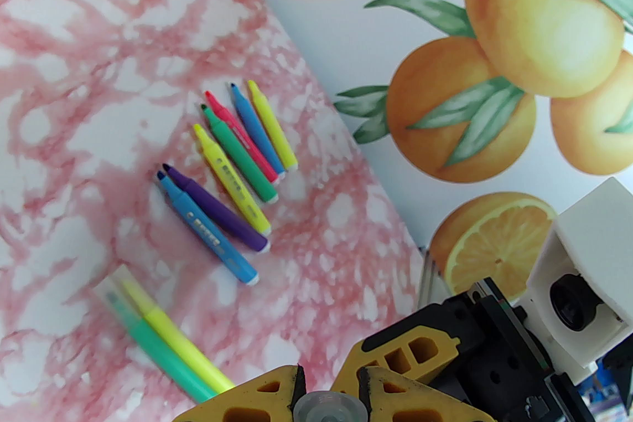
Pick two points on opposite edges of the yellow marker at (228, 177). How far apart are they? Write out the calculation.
True size ≈ 12.2 cm
Edges: (194, 124), (266, 235)
Apparent size = √((266 - 194)² + (235 - 124)²) = 132 px
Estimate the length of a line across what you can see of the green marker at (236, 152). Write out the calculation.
True size ≈ 12.1 cm
Edges: (201, 105), (274, 202)
Apparent size = √((274 - 201)² + (202 - 105)²) = 121 px
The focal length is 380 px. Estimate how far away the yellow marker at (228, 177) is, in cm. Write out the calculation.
Depth = focal length × true size / apparent size = 380 × 12.2 / 132 = 35.1 cm
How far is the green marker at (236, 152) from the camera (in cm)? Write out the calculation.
Depth = focal length × true size / apparent size = 380 × 12.1 / 121 = 38.0 cm
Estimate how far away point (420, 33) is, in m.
0.564
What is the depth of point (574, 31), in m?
0.474
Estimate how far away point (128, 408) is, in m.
0.179
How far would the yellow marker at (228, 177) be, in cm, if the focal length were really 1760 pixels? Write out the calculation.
Depth = focal length × true size / apparent size = 1760 × 12.2 / 132 = 162.7 cm
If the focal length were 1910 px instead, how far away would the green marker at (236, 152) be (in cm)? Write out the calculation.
Depth = focal length × true size / apparent size = 1910 × 12.1 / 121 = 191.0 cm
